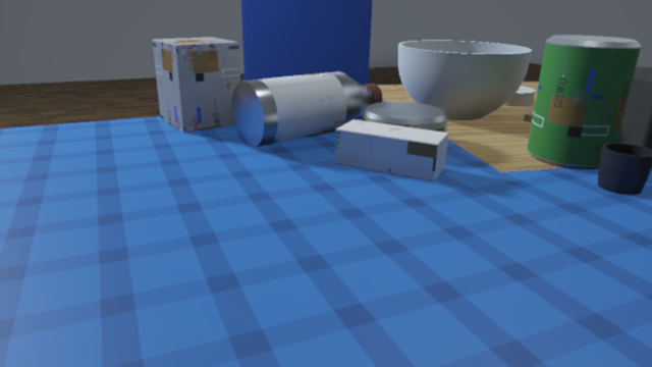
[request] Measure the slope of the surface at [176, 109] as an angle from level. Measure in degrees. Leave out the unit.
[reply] 90
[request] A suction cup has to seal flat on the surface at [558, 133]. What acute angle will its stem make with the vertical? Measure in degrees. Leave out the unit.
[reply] 90
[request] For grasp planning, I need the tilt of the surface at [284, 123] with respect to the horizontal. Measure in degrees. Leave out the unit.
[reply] 80
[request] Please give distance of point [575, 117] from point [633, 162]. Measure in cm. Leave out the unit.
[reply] 6.6
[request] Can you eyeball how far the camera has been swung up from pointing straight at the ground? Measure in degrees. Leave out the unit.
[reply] 68
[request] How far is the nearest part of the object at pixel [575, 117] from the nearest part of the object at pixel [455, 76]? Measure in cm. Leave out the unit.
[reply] 7.1
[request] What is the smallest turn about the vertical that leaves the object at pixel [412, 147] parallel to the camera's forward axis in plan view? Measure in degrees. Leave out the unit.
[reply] 64
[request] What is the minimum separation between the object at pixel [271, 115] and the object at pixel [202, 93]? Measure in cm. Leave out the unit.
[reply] 5.0
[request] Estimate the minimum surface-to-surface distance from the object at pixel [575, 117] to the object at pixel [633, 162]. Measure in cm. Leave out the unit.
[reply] 2.0
